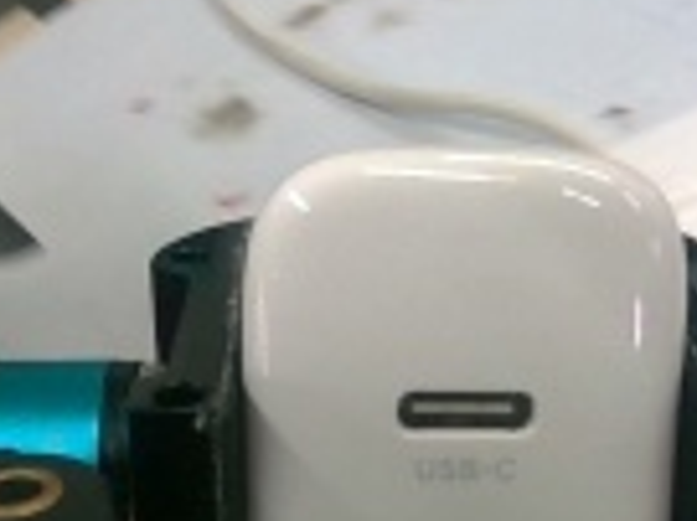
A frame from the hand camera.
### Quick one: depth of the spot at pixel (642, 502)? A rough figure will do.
9 centimeters

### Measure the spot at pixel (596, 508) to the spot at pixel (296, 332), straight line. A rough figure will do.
3 centimeters

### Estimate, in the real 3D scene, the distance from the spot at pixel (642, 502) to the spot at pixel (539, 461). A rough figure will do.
1 centimeter

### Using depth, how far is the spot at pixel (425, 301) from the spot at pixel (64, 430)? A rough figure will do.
3 centimeters

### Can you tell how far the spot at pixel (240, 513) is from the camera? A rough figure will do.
9 centimeters

